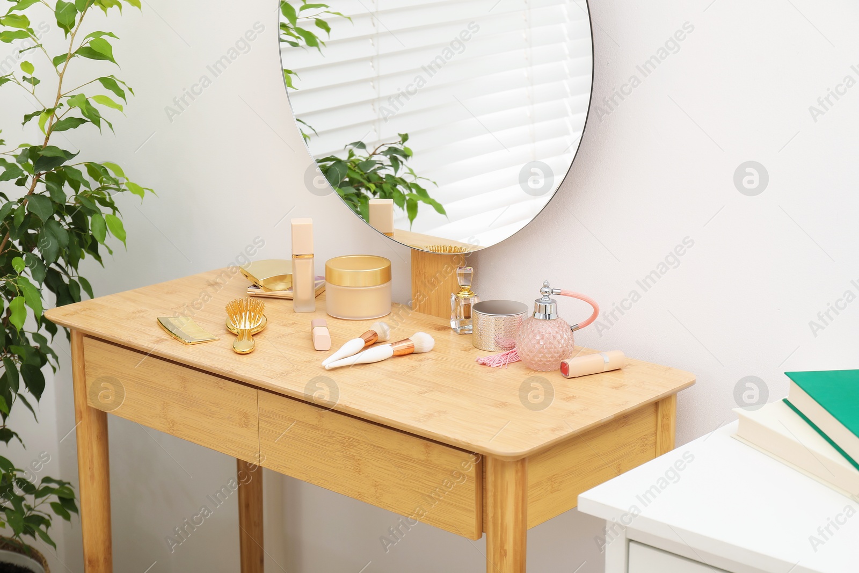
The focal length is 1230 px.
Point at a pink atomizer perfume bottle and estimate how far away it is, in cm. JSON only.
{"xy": [549, 332], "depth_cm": 155.2}
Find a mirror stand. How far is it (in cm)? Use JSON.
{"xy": [435, 281], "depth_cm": 179.3}
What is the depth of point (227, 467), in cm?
227.9
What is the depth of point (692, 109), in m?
1.56
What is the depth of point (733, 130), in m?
1.53
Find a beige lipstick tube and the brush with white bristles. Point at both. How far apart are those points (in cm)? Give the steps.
Beige lipstick tube: pixel (592, 363), depth ≈ 155.6 cm
Brush with white bristles: pixel (388, 350), depth ≈ 160.7 cm
Difference across the image ≈ 26.1 cm
Depth difference = 160.7 - 155.6 = 5.1 cm
Straight-line distance = √(difference across the image² + depth difference²) = √(26.1² + 5.1²) = 26.6 cm
